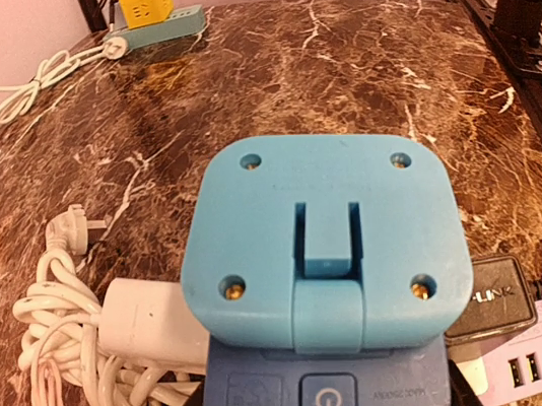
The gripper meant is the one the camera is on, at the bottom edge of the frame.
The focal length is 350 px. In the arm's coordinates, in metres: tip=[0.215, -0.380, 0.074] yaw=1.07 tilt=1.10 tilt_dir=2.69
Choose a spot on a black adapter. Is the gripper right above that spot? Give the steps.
Black adapter: at (500, 310)
Going straight down, the gripper lands at: (307, 393)
Error right in the picture ≈ 0.059 m
Error up in the picture ≈ 0.017 m
Picture right, in the arm's axes = (cos(yaw), sin(yaw)) = (cos(1.07), sin(1.07)) = (0.480, 0.877)
Picture up, in the arm's axes = (-sin(yaw), cos(yaw)) = (-0.877, 0.480)
Move = error right × picture right + error up × picture up = 0.059 × (0.480, 0.877) + 0.017 × (-0.877, 0.480) = (0.013, 0.060) m
Goal = tip + move = (0.215, -0.380) + (0.013, 0.060) = (0.228, -0.320) m
Distance to move = √(0.013² + 0.060²) = 0.061 m
Lined up (within 0.02 m)? 0.061 ≥ 0.02, so no
